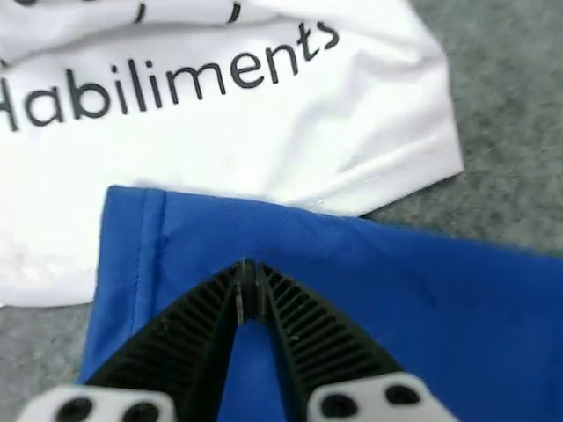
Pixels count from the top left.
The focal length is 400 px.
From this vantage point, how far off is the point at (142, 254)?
5.1 in.
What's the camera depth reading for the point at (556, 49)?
6.1 in.
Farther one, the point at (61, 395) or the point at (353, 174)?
The point at (353, 174).
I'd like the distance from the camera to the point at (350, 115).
5.8 in.
